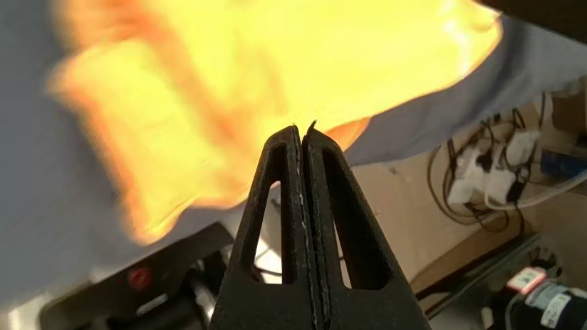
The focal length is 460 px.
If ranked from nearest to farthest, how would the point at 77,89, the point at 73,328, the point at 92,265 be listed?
the point at 77,89, the point at 92,265, the point at 73,328

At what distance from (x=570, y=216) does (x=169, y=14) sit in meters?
1.260

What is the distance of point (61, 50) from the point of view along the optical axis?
21.7 cm

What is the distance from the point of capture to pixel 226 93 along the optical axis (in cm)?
24.3

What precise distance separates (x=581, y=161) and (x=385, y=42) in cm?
117.5

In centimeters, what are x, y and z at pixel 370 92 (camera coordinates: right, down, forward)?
(4.6, -4.4, 28.1)

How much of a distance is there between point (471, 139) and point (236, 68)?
1.043 metres

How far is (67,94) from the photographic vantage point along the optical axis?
209 millimetres

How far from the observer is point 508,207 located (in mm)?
1249

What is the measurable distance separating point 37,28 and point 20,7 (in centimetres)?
1.2

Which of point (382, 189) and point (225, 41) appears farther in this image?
point (382, 189)

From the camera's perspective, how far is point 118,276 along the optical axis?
0.584 meters

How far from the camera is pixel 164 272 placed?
616 millimetres

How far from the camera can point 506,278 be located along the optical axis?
48.9 centimetres

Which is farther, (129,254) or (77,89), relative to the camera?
(129,254)

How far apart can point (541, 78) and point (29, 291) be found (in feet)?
1.449

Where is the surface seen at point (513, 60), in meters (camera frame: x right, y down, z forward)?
(0.193, -0.092, 0.418)

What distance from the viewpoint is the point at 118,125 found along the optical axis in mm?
214

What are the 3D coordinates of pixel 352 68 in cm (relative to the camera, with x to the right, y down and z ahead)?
(3.5, -5.9, 28.2)

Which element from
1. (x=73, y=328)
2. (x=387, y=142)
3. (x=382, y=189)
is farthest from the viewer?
(x=382, y=189)

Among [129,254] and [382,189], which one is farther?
[382,189]

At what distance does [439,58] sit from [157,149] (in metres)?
0.185

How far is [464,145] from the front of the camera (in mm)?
1164
